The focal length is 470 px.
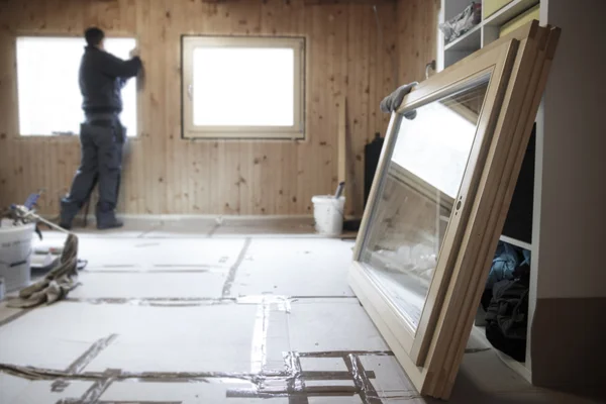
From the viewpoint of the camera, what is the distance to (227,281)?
2.61 metres

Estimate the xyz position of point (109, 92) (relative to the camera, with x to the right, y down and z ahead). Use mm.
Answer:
(-1838, -1042, 4477)

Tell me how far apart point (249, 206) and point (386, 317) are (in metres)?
3.40

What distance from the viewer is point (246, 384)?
1.41 m

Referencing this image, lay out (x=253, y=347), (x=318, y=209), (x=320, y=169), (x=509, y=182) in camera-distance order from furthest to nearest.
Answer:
(x=320, y=169), (x=318, y=209), (x=253, y=347), (x=509, y=182)

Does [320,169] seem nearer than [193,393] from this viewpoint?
No

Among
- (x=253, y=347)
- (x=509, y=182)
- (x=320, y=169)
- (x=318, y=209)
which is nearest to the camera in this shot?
(x=509, y=182)

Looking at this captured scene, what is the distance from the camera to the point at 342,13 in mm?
4879

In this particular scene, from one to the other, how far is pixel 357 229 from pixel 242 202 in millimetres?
1308

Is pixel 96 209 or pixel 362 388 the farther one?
pixel 96 209

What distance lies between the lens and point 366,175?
4.62 metres

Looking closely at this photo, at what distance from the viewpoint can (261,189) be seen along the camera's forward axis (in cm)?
501

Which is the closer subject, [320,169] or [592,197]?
[592,197]

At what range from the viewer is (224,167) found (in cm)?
498

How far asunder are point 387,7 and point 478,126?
12.9 ft

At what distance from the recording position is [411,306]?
1.74 m

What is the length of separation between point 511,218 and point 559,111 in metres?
0.40

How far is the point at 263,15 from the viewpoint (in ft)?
15.9

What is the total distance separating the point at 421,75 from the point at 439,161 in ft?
7.33

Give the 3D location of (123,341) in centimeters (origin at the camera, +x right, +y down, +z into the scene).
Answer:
(-66, 52, 174)

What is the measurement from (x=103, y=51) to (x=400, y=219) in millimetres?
3471

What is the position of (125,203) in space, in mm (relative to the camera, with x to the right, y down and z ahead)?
(-1858, 16, 4938)

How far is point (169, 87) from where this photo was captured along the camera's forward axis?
4879 millimetres
